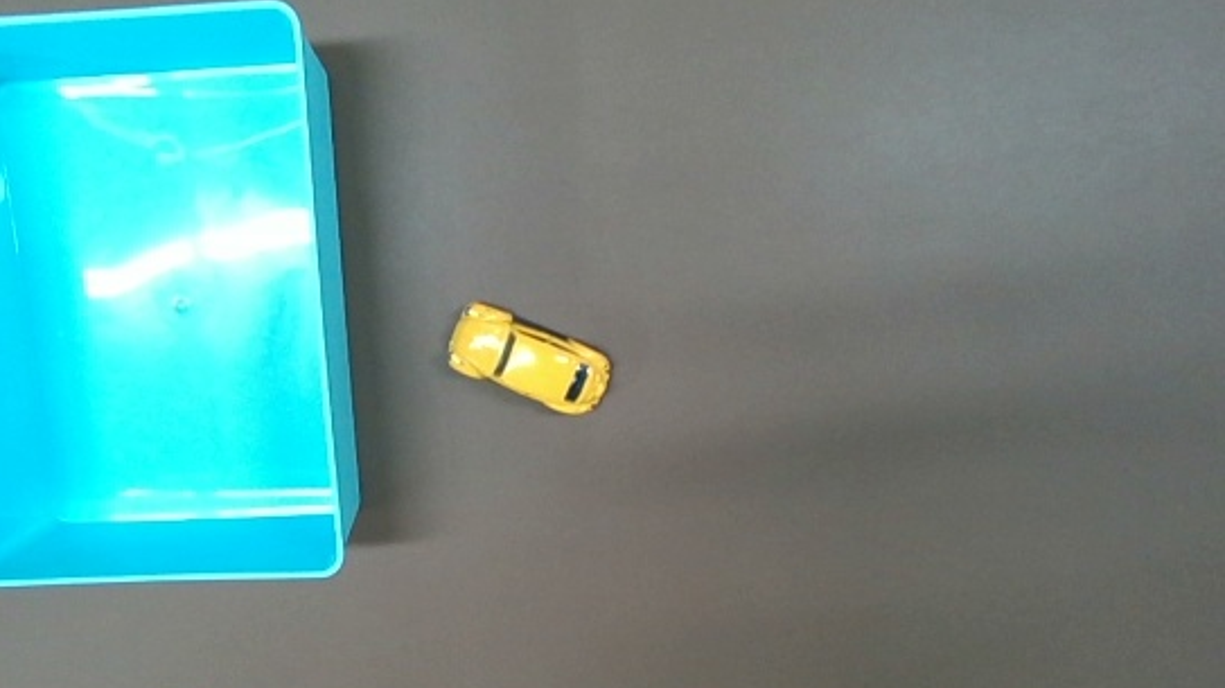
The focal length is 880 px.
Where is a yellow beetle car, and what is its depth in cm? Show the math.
Pixel: (499, 346)
Edge pixels: (454, 330), (605, 389)
Apparent size = √((605 − 454)² + (389 − 330)²) = 162 px
Real size ≈ 10.6 cm
Depth = focal length × real size / apparent size = 880 × 10.6 / 162 = 57.6 cm
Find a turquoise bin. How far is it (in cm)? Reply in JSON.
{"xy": [109, 177], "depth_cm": 57.1}
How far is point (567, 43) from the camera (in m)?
0.551
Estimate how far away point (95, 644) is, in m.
0.635
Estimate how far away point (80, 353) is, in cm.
59.3
